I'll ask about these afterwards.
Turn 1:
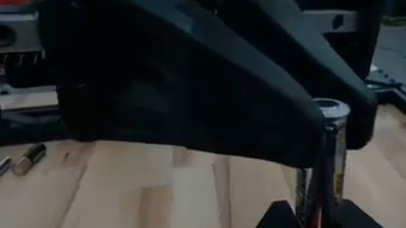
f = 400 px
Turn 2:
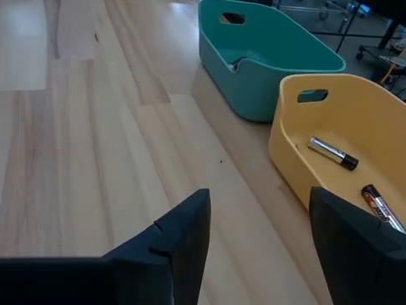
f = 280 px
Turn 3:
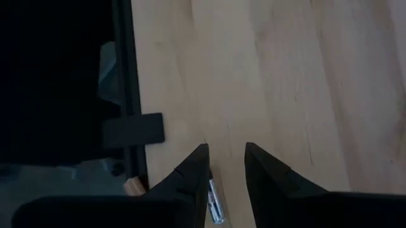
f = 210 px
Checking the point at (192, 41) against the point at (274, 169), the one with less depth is the point at (274, 169).
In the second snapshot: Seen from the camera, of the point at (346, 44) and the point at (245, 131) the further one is the point at (346, 44).
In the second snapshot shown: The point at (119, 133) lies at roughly 21.3cm from the camera.
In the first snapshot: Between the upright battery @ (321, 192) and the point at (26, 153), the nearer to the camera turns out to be the upright battery @ (321, 192).
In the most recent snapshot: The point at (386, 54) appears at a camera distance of 14.1cm.
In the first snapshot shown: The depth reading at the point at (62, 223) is 36.8cm.
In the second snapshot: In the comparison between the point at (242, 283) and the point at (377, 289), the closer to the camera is the point at (377, 289).
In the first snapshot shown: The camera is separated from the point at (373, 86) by 52.8cm.
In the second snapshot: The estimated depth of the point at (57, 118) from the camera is 21.4cm.
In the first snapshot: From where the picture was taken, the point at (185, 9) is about 9.9cm away.
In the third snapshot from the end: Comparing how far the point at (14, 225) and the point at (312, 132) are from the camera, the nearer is the point at (312, 132).
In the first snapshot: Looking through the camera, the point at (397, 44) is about 350.1cm away.
